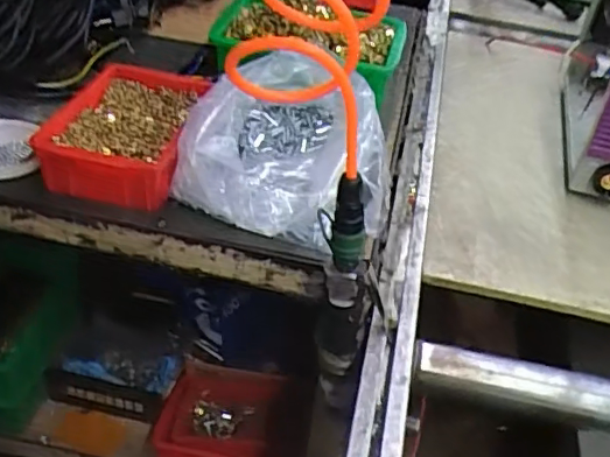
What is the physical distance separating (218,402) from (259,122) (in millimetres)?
396

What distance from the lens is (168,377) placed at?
92.6 cm

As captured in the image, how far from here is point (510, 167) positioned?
813 mm

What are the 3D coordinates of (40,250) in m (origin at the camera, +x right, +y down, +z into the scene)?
(-0.389, 0.032, 0.983)

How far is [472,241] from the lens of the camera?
0.70 meters

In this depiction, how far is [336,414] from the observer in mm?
659

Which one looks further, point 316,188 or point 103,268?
point 103,268

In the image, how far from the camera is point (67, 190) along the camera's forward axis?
0.66m

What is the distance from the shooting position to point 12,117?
0.76m

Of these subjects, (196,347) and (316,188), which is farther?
(196,347)

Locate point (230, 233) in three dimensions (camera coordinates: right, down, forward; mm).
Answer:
(-73, 5, 647)

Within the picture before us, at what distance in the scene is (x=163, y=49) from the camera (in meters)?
0.96

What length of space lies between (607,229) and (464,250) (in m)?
0.19

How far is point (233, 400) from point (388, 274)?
14.92 inches

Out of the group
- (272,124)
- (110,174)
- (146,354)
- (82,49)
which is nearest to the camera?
(110,174)

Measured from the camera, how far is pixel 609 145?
727 mm

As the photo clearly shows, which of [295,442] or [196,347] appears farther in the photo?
[196,347]

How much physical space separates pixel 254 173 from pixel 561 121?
50.7cm

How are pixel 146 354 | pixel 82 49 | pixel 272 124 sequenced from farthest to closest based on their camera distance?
pixel 146 354 > pixel 82 49 > pixel 272 124

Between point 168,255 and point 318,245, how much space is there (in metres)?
0.15

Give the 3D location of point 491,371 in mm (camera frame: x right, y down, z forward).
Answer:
(167, 128, 583)

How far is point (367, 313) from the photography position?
1.965 ft

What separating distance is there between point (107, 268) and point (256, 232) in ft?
1.36
